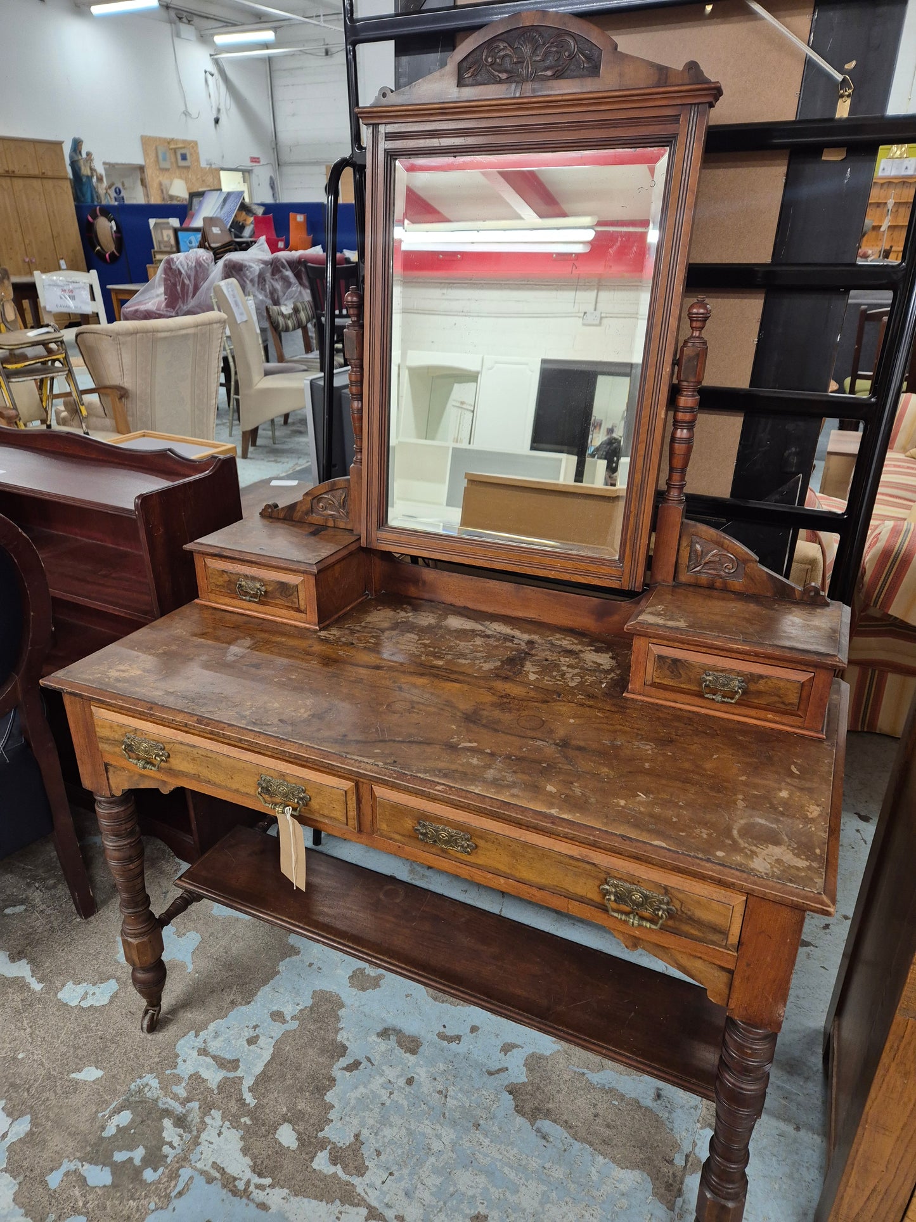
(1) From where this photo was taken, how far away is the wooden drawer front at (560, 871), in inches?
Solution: Approximately 39.9 in.
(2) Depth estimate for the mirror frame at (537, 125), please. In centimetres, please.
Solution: That's 113.8 cm.
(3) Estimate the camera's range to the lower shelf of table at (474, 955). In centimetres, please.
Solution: Around 130.4 cm.
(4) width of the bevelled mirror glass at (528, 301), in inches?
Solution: The bevelled mirror glass at (528, 301): about 16.6 in.
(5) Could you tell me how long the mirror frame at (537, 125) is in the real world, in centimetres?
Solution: I make the mirror frame at (537, 125) about 70.9 cm.
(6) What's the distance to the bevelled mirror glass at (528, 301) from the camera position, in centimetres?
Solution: It's roughly 122.2 cm from the lens.
